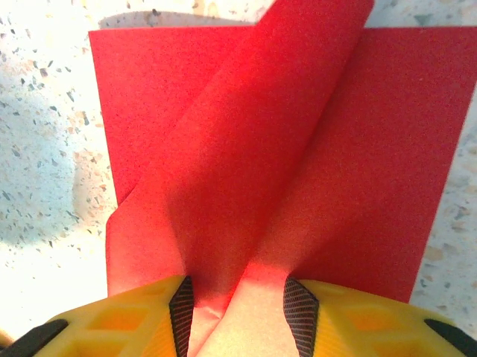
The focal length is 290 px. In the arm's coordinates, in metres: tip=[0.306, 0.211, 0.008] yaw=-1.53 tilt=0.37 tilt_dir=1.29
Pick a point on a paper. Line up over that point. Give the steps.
Paper: pixel (246, 149)
Spot straight below the gripper: (245, 286)
Offset right in the image ≈ 0.002 m
Offset up in the image ≈ 0.046 m
Image right, in the arm's axes = (cos(yaw), sin(yaw)) = (cos(-1.53), sin(-1.53)) = (0.041, -0.999)
Image up, in the arm's axes = (-sin(yaw), cos(yaw)) = (0.999, 0.041)
Move = offset right × image right + offset up × image up = 0.002 × (0.041, -0.999) + 0.046 × (0.999, 0.041) = (0.046, 0.000) m
Target = tip + move = (0.306, 0.211) + (0.046, 0.000) = (0.352, 0.211) m
Distance to move = √(0.046² + 0.000²) = 0.046 m
Lined up already (within 0.02 m)? 0.046 ≥ 0.02, so no
